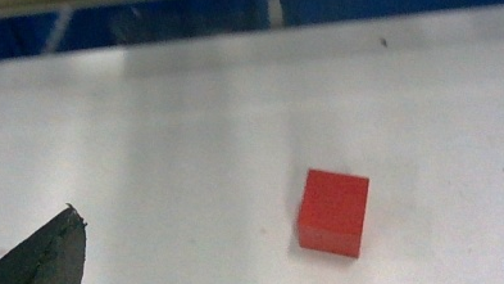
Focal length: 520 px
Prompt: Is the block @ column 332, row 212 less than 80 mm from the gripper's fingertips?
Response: No

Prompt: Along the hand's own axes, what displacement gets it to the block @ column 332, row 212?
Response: Right by 32 mm / down by 116 mm / forward by 142 mm

